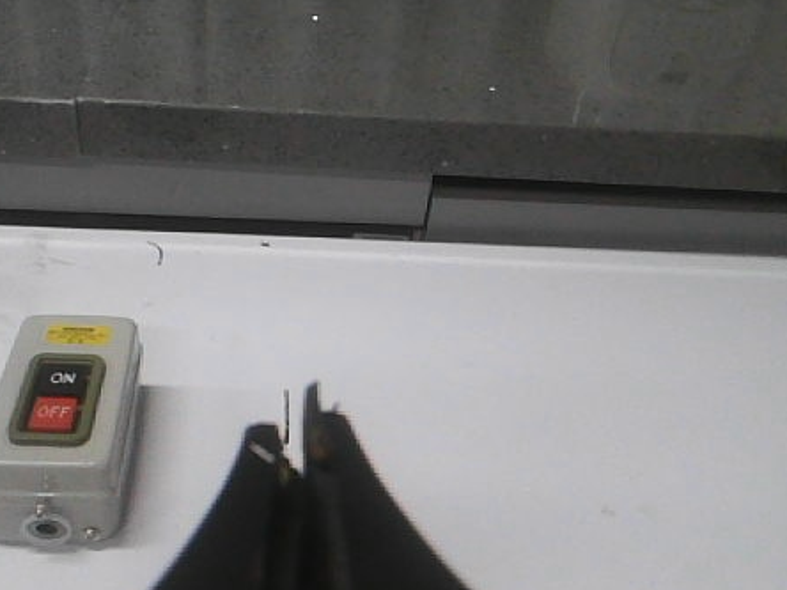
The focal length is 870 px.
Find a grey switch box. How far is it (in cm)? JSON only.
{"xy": [54, 447], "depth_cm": 35.3}
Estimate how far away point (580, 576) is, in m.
0.377
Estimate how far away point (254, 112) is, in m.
0.522
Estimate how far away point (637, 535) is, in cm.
39.6
